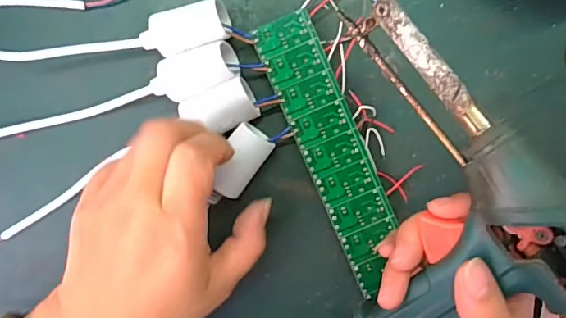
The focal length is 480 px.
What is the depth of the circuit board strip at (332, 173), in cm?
31.2
